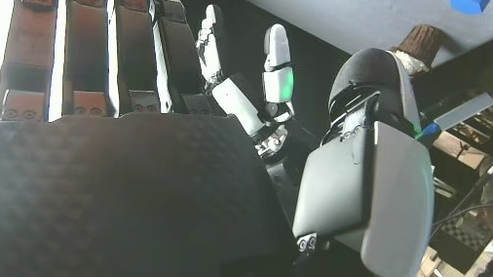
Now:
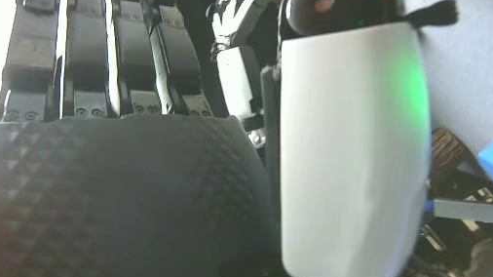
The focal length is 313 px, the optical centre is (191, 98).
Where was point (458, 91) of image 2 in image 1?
out of view
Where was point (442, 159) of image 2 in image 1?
[426, 44]
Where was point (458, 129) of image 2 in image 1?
[429, 15]
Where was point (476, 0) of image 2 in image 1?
out of view
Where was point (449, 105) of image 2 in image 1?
out of view
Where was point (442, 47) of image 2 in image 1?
out of view
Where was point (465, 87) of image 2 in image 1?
out of view
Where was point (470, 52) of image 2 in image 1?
out of view
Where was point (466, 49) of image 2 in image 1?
out of view
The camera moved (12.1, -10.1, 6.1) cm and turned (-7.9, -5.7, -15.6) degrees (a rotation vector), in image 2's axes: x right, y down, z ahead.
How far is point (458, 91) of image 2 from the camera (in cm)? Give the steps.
Same point in image 1: out of view, so can't triangulate
Depth ~ 24.6 cm
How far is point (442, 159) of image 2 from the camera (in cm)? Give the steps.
Same point in image 1: (426, 44)
Lens distortion: too large to triangulate
Depth ~ 32.9 cm
